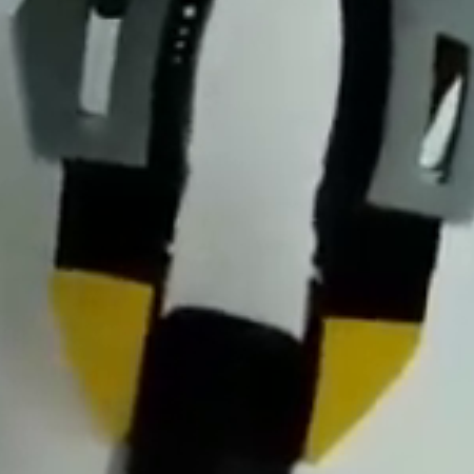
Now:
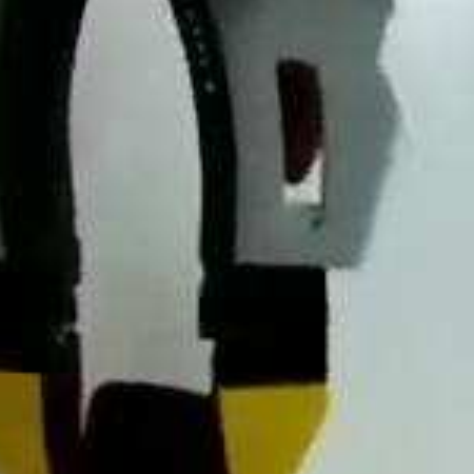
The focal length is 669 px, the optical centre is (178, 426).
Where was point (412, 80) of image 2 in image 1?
hidden
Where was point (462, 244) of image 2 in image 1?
out of view
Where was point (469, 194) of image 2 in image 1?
out of view
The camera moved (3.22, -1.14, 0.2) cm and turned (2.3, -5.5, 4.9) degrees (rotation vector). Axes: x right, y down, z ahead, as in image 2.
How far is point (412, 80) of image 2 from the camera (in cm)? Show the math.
In image 1: hidden, so can't triangulate
Depth by eye ≈ 23.5 cm
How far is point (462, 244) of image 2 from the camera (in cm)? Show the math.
In image 1: out of view, so can't triangulate
Depth by eye ≈ 20.0 cm
